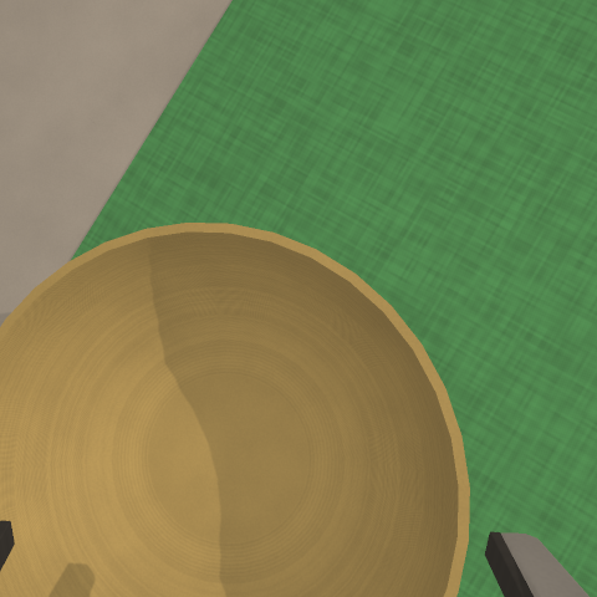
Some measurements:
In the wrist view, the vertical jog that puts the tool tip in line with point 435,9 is 0.110 m up.
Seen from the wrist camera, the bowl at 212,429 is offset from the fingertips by 0.017 m to the left.
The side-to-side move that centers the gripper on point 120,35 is 0.062 m to the left.
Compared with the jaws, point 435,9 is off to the right.
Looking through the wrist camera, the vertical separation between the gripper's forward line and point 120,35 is 0.101 m up.
